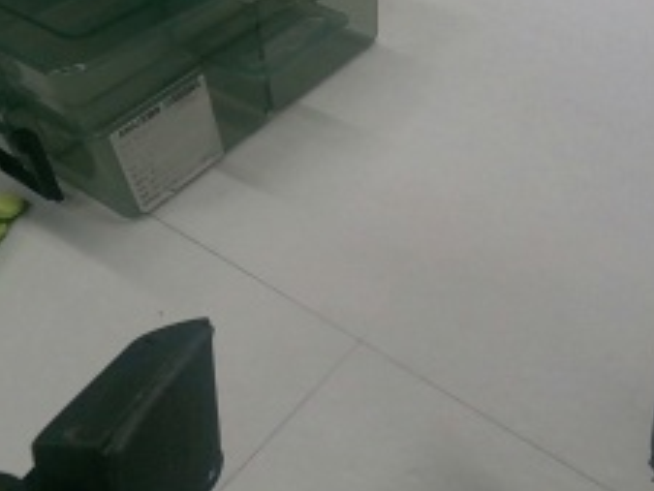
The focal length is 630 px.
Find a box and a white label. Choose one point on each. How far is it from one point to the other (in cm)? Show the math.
Box: at (109, 79), depth ≈ 16.1 cm
White label: at (167, 143), depth ≈ 18.5 cm
Difference in the image plane ≈ 1.2 cm
Depth difference = 18.5 - 16.1 = 2.4 cm
Distance = √(difference in the image plane² + depth difference²) = √(1.2² + 2.4²) = 2.7 cm
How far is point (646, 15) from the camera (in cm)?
25.7
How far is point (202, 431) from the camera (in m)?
0.091
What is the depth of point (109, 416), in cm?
7.1
